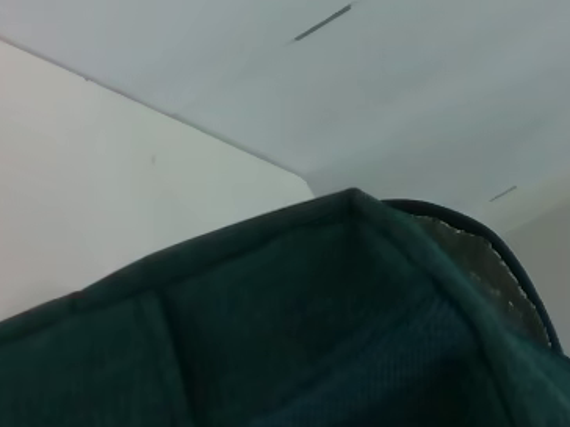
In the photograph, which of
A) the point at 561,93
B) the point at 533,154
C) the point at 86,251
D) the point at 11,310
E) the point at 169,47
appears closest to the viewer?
the point at 11,310

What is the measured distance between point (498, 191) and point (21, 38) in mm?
932

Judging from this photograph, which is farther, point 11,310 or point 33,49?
point 33,49

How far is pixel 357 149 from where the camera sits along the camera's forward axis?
2.941 feet

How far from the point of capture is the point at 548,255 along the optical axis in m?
1.675

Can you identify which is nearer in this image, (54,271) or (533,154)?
(54,271)

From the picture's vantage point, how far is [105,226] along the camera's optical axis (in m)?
0.513

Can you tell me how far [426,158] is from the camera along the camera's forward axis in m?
1.029

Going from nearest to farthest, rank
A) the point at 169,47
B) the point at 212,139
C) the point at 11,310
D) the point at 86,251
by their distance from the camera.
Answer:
the point at 11,310 → the point at 86,251 → the point at 169,47 → the point at 212,139

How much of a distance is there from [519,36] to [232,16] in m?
0.329

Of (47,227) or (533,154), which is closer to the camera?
(47,227)

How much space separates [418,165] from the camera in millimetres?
1033

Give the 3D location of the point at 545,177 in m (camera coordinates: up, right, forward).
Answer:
(0.053, 0.382, 1.377)

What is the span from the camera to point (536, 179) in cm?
136.2

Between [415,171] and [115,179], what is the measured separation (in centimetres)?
55.9

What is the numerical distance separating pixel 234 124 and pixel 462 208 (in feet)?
2.208

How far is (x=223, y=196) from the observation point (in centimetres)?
69.2

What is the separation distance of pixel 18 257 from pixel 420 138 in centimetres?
58.5

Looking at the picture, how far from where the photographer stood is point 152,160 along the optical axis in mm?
610

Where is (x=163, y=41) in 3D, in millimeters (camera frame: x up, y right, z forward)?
(102, -72, 569)

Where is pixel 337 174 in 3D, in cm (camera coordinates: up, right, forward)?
(3.9, 5.2, 94.0)

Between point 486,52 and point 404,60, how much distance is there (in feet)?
0.316

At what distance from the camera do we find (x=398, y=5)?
0.652 metres
